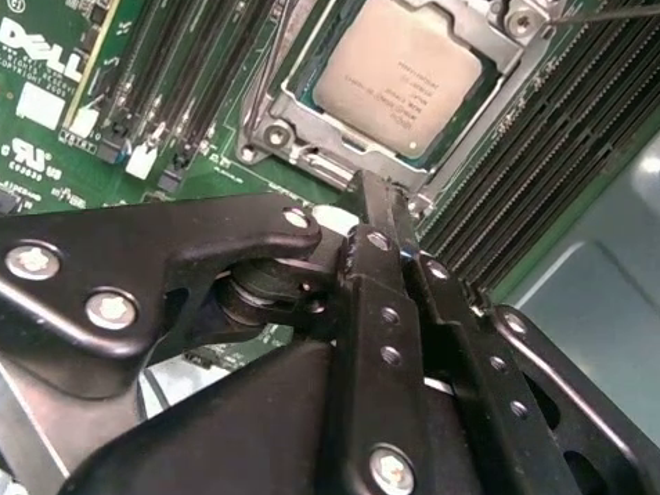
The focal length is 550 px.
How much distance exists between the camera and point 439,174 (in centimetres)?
19.5

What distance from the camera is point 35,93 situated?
0.18m

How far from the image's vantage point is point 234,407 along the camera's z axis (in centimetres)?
7.0

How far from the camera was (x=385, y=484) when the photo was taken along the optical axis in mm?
61

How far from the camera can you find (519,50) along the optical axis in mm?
169

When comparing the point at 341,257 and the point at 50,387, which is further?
the point at 341,257

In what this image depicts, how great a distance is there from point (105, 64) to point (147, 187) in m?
0.05

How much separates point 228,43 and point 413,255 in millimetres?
92

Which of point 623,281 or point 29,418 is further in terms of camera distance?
point 623,281

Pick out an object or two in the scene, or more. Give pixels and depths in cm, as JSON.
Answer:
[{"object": "cpu", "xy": [404, 75], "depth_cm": 17.2}]

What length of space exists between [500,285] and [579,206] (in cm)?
4.3

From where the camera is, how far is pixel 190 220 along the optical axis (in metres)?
0.10

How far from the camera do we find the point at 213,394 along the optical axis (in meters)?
0.07

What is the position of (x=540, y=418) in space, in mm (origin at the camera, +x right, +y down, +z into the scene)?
(33, 27, 85)

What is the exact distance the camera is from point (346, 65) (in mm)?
170

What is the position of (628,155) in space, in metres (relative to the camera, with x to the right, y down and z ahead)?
(0.108, -0.033, 0.196)

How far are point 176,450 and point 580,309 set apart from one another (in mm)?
167

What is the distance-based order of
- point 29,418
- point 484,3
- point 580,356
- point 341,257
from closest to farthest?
1. point 29,418
2. point 341,257
3. point 484,3
4. point 580,356
